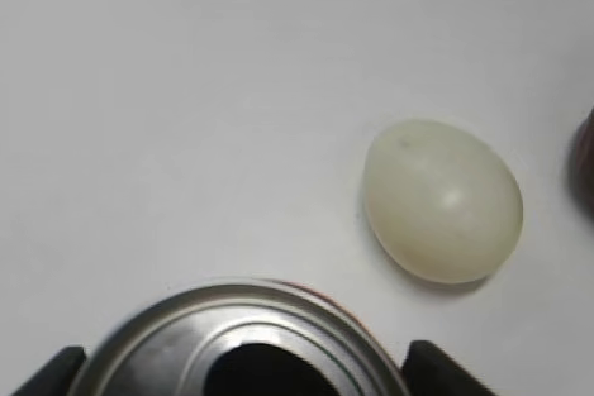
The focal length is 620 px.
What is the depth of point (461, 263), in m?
0.175
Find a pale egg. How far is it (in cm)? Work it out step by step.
Position in the image: (441, 200)
Endpoints: (361, 193), (523, 213)
Size in the image = sqrt((523 - 361)**2 + (213 - 193)**2) = 163 px
Physical size ~ 4.6 cm
Depth = focal length * physical size / size in the image = 620 * 4.6 / 163 = 17.5 cm
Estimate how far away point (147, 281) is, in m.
0.219
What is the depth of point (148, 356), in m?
0.091
